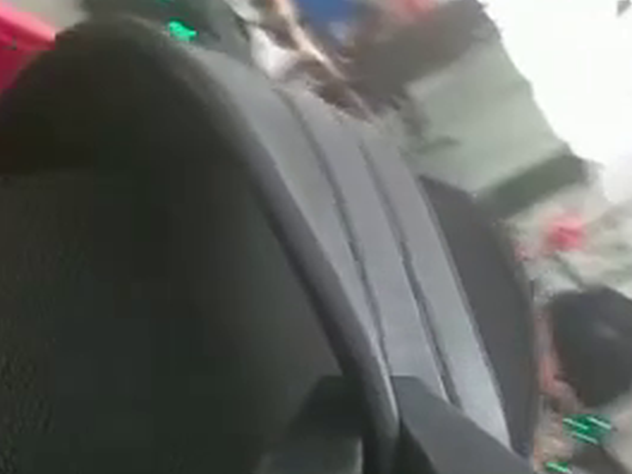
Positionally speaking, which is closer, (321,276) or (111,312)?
(321,276)

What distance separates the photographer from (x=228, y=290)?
0.484 ft

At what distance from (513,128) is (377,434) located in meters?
4.008

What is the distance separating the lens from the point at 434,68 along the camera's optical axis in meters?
4.013

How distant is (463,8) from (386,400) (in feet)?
13.476

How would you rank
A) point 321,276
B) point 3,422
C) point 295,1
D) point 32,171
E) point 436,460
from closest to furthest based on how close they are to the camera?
point 436,460 < point 321,276 < point 3,422 < point 32,171 < point 295,1

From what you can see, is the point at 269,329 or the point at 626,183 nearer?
the point at 269,329

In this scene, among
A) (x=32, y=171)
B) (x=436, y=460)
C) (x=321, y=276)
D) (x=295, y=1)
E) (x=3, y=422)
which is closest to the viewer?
(x=436, y=460)

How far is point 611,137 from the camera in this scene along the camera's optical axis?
3.776 meters

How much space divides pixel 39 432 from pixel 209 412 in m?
0.029

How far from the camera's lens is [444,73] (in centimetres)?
400.5

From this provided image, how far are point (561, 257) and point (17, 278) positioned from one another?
12.638ft

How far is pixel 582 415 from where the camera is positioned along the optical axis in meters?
3.410

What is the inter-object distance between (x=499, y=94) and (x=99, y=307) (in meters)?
3.995

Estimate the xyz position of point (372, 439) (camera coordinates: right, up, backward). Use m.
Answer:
(0.006, -0.022, -0.085)

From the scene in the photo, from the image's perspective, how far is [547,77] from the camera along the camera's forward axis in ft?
12.647

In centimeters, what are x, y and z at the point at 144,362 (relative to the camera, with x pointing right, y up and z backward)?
(-3.1, -2.3, -13.9)

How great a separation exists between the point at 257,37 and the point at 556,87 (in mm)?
1457

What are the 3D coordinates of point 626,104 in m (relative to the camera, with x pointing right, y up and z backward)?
(1.453, 0.621, -3.767)

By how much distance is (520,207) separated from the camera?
3881mm

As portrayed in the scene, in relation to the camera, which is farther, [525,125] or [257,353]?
[525,125]

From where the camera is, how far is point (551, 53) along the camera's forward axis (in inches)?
151.69

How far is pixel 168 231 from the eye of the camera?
15.1cm
